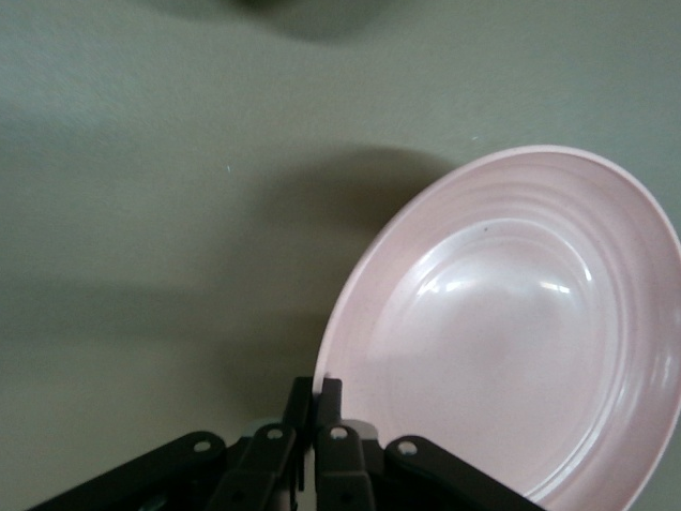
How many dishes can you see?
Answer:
Just one.
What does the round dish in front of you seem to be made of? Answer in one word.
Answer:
Plastic
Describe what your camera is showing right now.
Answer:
My black gripper is holding the rim of a shiny pale pink dish above a plain grey-green surface with soft shadows on it.
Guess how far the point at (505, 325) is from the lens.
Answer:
18.2 centimetres
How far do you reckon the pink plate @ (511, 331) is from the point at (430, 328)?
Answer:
3.9 centimetres
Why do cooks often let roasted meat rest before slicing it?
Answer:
Resting helps the meat keep more of its juices when it is cut.
